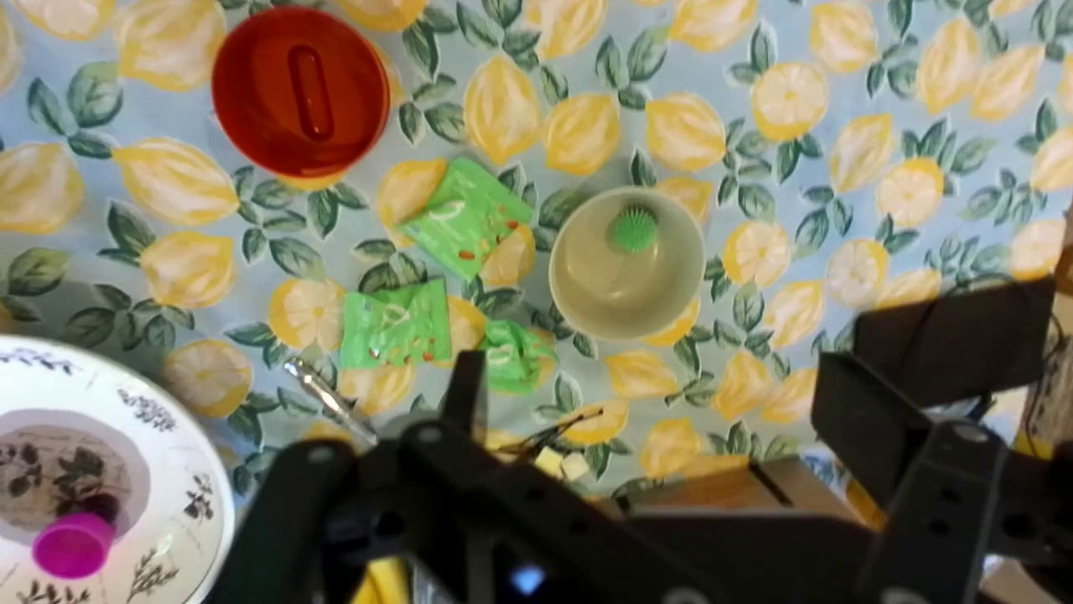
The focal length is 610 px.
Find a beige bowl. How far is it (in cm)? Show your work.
Position in the image: (624, 292)
Opposite edges: (627, 187), (627, 339)
Apparent span = 339 − 187 = 152 px
Real span ≈ 14.0 cm
Depth = focal length × real span / apparent span = 610 × 14.0 / 152 = 56.2 cm
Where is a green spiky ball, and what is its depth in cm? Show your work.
Position in the image: (634, 223)
Opposite edges: (633, 205), (633, 252)
Apparent span = 252 − 205 = 47 px
Real span ≈ 4.3 cm
Depth = focal length × real span / apparent span = 610 × 4.3 / 47 = 55.8 cm
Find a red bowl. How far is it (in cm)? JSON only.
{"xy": [299, 78], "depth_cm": 49.2}
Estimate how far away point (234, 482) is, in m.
0.595
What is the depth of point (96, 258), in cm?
51.5
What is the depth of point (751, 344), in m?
0.673
